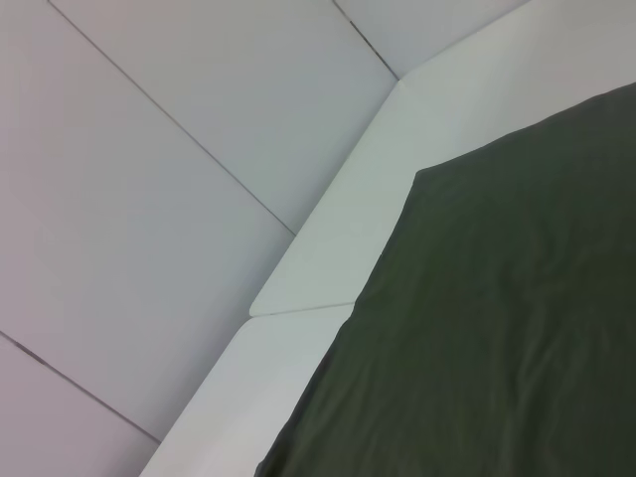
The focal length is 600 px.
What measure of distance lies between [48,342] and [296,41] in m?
0.62

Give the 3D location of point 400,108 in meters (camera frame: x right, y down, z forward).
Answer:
(0.131, -0.224, 1.026)

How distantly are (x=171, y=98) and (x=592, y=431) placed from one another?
30.30 inches

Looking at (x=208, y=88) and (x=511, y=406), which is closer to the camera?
(x=511, y=406)

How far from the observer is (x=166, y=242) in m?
0.91

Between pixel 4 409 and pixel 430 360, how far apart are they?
571 millimetres

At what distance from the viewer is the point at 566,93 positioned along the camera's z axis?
2.140ft

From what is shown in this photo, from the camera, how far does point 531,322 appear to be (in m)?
0.45

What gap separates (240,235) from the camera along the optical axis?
38.43 inches

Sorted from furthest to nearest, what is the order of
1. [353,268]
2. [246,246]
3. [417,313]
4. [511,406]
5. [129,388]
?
[246,246]
[129,388]
[353,268]
[417,313]
[511,406]

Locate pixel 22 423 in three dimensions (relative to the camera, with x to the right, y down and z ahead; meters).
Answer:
(-0.386, 0.235, 0.778)

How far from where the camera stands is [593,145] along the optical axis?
55.0 cm

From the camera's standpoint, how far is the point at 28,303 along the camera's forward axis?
31.36 inches

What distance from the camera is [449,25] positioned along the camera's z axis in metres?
1.02

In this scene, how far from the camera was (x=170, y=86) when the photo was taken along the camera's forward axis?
93.0 centimetres

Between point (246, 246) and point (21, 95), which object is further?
point (246, 246)

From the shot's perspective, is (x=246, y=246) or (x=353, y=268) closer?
(x=353, y=268)

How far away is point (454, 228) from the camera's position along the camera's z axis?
2.065 ft

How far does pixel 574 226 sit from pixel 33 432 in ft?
2.29

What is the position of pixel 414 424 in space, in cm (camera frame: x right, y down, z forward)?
(7.0, 14.3, 46.8)

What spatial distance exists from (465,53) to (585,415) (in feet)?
2.42

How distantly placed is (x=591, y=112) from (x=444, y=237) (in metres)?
0.18

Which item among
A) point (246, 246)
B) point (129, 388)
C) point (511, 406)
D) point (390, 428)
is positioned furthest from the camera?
point (246, 246)
